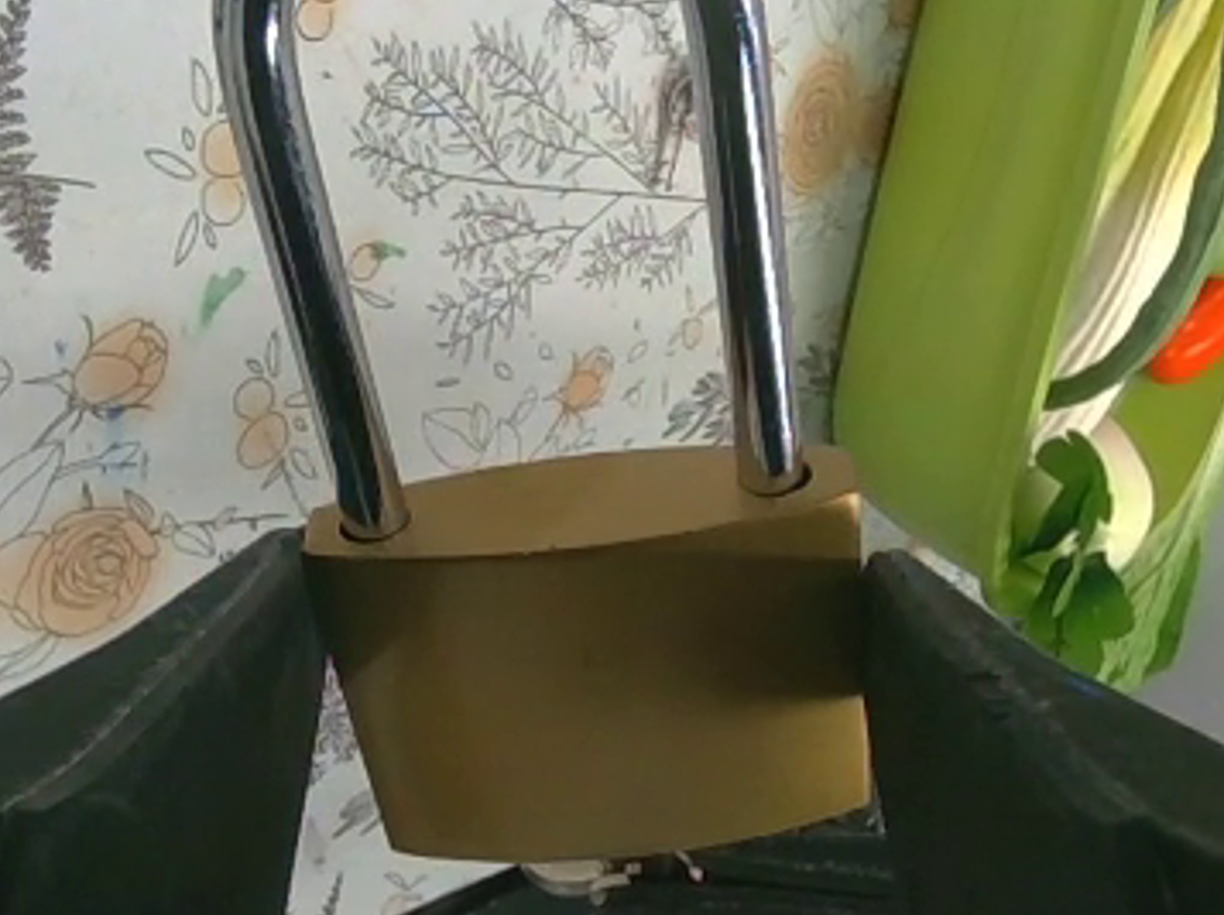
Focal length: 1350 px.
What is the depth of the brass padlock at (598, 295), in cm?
12.9
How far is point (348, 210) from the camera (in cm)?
27.1
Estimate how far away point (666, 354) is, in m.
0.381
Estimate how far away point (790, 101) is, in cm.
38.8
